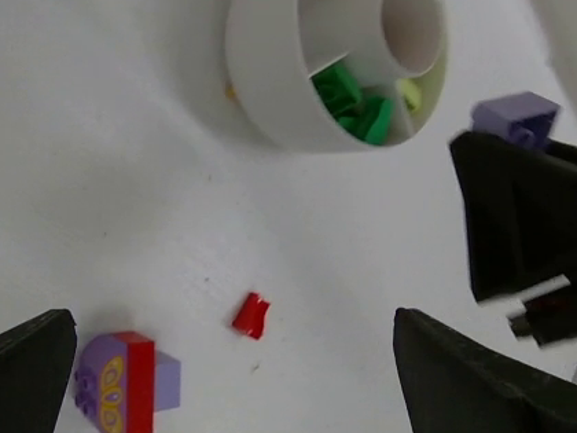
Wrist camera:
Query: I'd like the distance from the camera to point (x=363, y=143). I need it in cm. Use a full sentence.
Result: The estimated depth of point (x=363, y=143) from the camera is 37.1cm.
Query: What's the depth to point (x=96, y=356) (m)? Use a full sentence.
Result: Relative to the camera, point (x=96, y=356) sits at a depth of 0.319m.
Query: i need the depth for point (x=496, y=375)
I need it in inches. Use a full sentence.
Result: The range from the camera to point (x=496, y=375) is 3.7in.
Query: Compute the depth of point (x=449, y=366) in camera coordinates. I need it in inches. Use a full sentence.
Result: The distance between the lens and point (x=449, y=366) is 4.3in.
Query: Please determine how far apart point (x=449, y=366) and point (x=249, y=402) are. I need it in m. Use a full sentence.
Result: Measured in 3D, the distance from point (x=449, y=366) to point (x=249, y=402) is 0.338m.
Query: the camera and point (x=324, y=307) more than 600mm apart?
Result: nope
